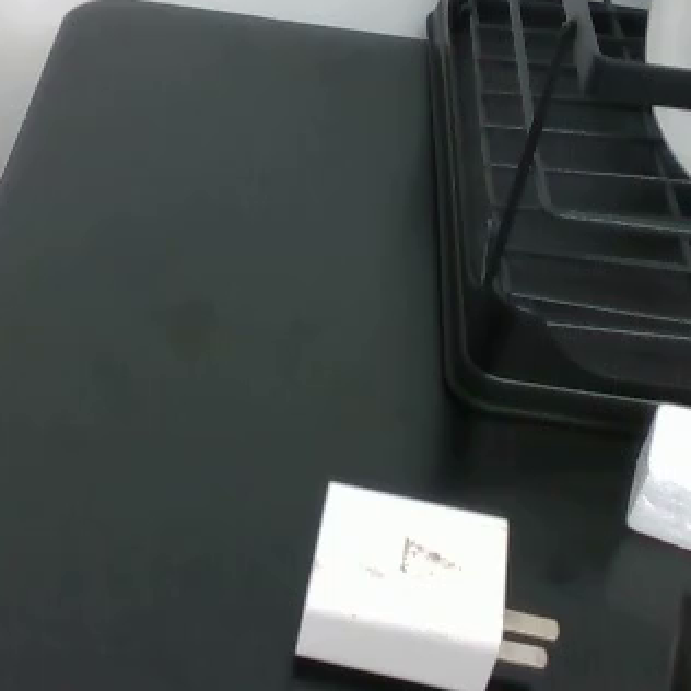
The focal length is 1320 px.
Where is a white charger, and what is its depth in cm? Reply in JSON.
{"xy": [405, 598], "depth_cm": 36.3}
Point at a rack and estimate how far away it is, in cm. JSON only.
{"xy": [604, 294], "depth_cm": 48.6}
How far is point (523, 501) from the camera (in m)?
0.429
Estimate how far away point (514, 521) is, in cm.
42.2
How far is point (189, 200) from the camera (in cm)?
54.5
